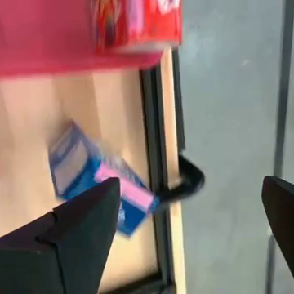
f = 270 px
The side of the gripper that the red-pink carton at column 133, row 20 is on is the left.
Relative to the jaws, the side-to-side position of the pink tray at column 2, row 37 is 16.9 cm left.
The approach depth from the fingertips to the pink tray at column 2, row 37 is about 16.8 cm.
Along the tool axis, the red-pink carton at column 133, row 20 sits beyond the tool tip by 8.8 cm.
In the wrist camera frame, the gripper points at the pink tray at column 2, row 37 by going up.
